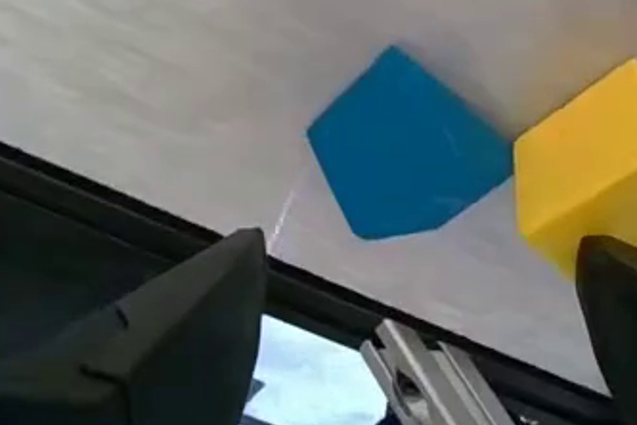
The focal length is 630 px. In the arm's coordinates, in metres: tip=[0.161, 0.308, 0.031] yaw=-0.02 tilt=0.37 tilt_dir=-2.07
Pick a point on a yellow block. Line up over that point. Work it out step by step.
Yellow block: at (636, 171)
Where the gripper would land: (440, 207)
Offset right in the picture ~ 0.029 m
Offset up in the picture ~ 0.025 m
Picture right, in the arm's axes = (cos(yaw), sin(yaw)) = (cos(-0.02), sin(-0.02)) = (1.000, -0.020)
Picture up, in the arm's axes = (-sin(yaw), cos(yaw)) = (0.020, 1.000)
Move = offset right * picture right + offset up * picture up = 0.029 * (1.000, -0.020) + 0.025 * (0.020, 1.000) = (0.030, 0.024) m
Target = tip + move = (0.161, 0.308) + (0.030, 0.024) = (0.191, 0.332) m
Length of the move = sqrt(0.030**2 + 0.024**2) = 0.038 m
Already lined up (within 0.02 m)? 0.038 >= 0.02, so no
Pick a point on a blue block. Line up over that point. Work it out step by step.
Blue block: at (404, 148)
Where the gripper would land: (440, 207)
Offset right in the picture ~ -0.008 m
Offset up in the picture ~ 0.009 m
Picture right, in the arm's axes = (cos(yaw), sin(yaw)) = (cos(-0.02), sin(-0.02)) = (1.000, -0.020)
Picture up, in the arm's axes = (-sin(yaw), cos(yaw)) = (0.020, 1.000)
Move = offset right * picture right + offset up * picture up = -0.008 * (1.000, -0.020) + 0.009 * (0.020, 1.000) = (-0.008, 0.009) m
Target = tip + move = (0.161, 0.308) + (-0.008, 0.009) = (0.153, 0.317) m
Length of the move = sqrt((-0.008)**2 + 0.009**2) = 0.012 m
Already lined up (within 0.02 m)? 0.012 < 0.02, so yes
